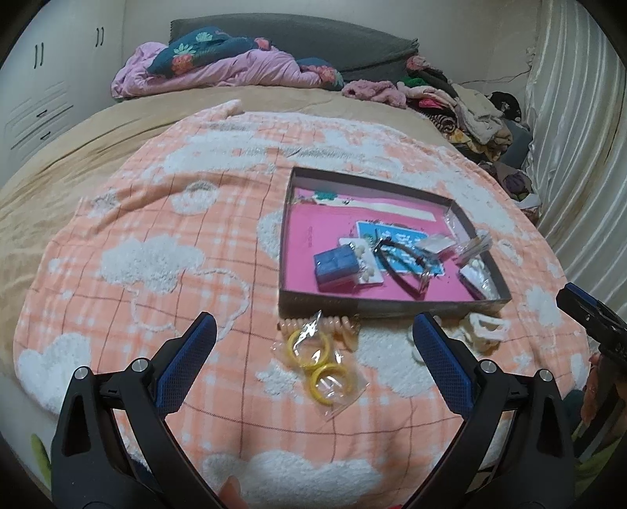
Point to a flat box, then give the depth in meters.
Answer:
(392, 305), 0.214 meters

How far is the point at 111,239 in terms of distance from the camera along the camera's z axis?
0.793ft

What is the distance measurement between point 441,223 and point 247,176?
0.342m

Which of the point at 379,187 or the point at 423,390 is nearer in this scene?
the point at 423,390

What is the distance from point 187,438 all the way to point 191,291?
0.143m

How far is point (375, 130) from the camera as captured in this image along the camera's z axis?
2.382 feet

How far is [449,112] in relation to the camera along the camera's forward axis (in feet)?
4.288

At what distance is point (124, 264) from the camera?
0.220 m

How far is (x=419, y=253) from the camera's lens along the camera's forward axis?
31.2 centimetres

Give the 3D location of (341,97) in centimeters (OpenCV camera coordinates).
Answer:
(16.0, -84.9, 115.4)

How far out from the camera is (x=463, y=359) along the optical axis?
69 millimetres

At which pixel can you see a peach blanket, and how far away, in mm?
[157,243], 254 mm

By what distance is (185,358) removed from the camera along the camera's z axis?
0.075 meters

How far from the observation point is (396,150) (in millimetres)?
631

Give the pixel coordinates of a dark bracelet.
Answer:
(404, 260)

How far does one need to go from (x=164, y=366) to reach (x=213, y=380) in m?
0.132

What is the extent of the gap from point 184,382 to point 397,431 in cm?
19.1

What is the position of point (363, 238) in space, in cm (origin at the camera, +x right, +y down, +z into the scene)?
(6.6, -1.5, 31.2)

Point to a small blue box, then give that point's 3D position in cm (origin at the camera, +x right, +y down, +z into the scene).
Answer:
(336, 266), at (2.3, 1.7, 23.4)

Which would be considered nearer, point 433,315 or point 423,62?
point 433,315

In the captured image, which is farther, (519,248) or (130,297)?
(519,248)
